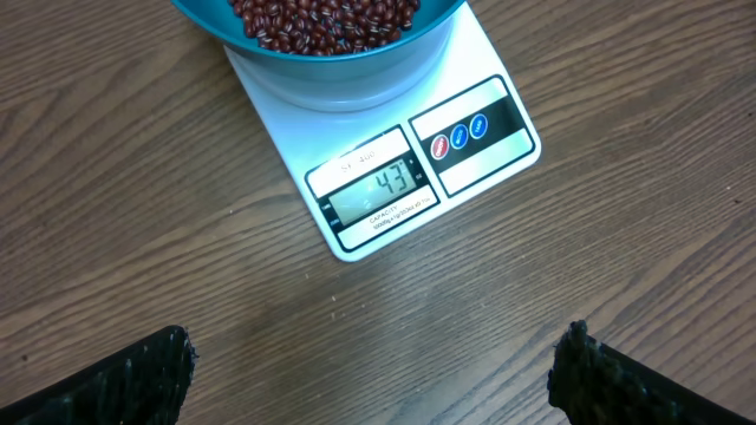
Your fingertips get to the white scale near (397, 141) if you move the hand 1.2 centimeters to the right, 0.8 centimeters up and 16.1 centimeters forward.
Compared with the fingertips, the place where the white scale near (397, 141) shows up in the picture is higher.
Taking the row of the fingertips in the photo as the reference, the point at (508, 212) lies above it.
